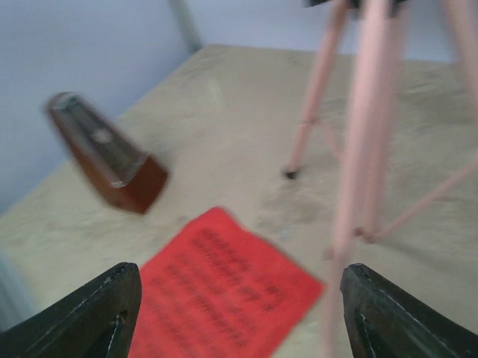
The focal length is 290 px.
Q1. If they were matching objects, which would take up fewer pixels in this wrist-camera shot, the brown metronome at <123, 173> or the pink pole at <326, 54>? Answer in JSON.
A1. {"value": "the brown metronome"}

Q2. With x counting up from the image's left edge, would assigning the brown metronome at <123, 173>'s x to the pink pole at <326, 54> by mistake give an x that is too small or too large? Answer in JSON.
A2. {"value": "too small"}

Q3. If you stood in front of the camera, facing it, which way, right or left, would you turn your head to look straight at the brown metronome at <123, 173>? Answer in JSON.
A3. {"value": "right"}

